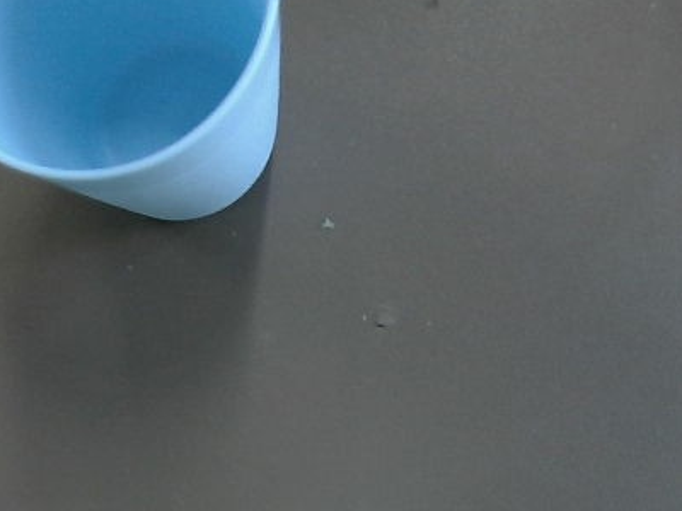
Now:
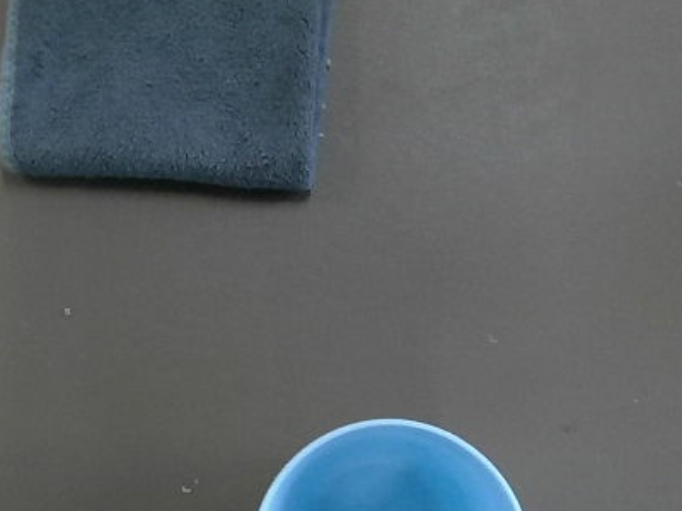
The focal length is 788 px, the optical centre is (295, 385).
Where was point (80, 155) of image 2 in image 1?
out of view
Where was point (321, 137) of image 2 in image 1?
out of view
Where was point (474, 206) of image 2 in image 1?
out of view
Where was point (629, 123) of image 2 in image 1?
out of view
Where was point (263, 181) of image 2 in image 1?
out of view
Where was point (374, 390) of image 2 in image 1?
out of view
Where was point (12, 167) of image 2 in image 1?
out of view
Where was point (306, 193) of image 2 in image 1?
out of view
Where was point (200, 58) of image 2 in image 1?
out of view
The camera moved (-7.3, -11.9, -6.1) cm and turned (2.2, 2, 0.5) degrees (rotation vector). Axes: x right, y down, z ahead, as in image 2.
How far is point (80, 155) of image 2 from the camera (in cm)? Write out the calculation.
Same point in image 1: out of view, so can't triangulate
Depth ≈ 30.0 cm
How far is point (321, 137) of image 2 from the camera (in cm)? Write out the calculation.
Same point in image 1: out of view, so can't triangulate
Depth ≈ 30.8 cm
